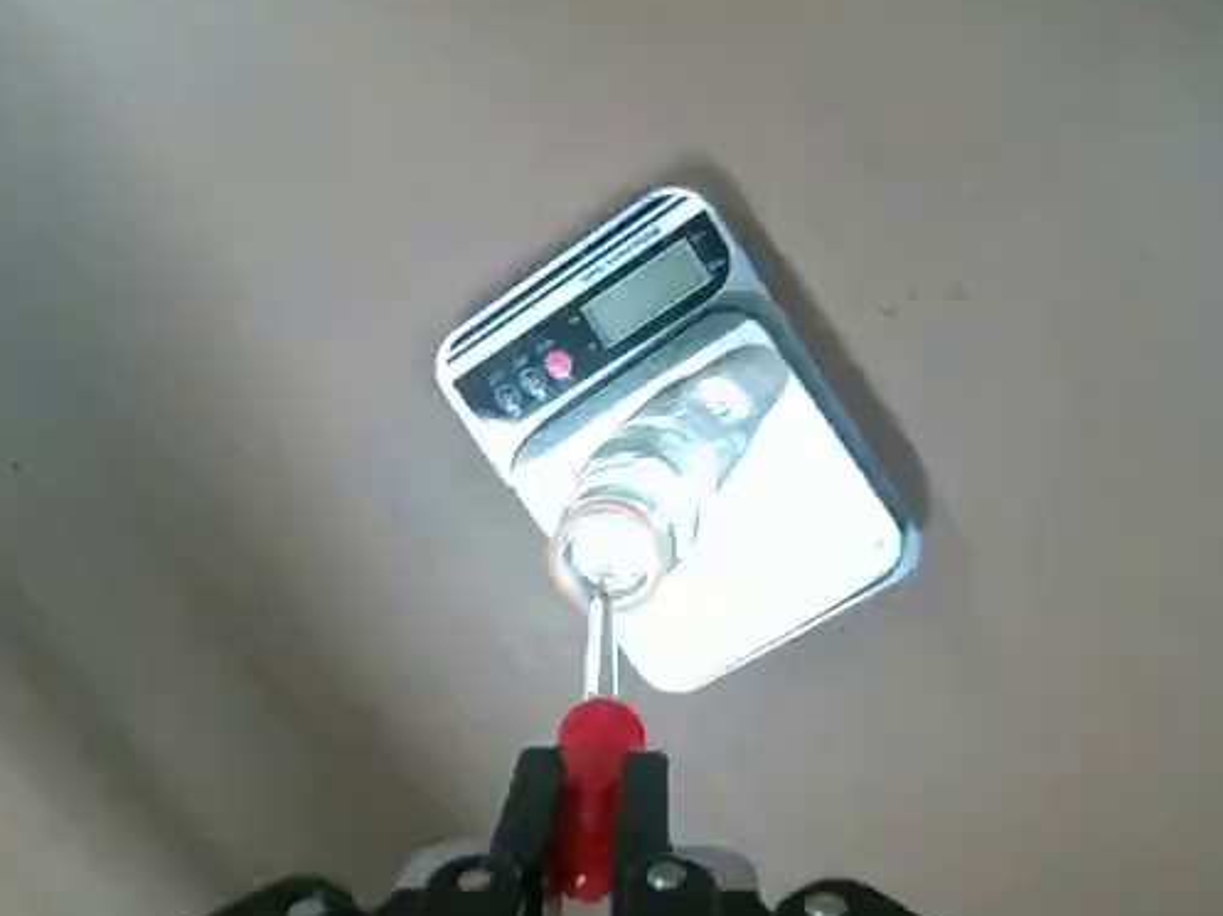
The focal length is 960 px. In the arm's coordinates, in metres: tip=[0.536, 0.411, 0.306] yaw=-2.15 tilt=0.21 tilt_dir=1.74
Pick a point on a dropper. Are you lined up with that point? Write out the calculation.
Dropper: at (594, 759)
Where the gripper would land: (726, 433)
Error right in the image ≈ 0.000 m
Error up in the image ≈ 0.009 m (measured in the arm's xy plane; from this camera angle, the point appears below the landing spot)
Image right, in the arm's axes = (cos(yaw), sin(yaw)) = (cos(-2.15), sin(-2.15)) = (-0.547, -0.837)
Image up, in the arm's axes = (-sin(yaw), cos(yaw)) = (0.837, -0.547)
Move = error right × image right + error up × image up = 0.000 × (-0.547, -0.837) + 0.009 × (0.837, -0.547) = (0.008, -0.005) m
New position = tip + move = (0.536, 0.411) + (0.008, -0.005) = (0.544, 0.406) m
Distance to move = √(0.008² + (-0.005)²) = 0.009 m
Lined up (within 0.02 m)? 0.009 < 0.02, so yes
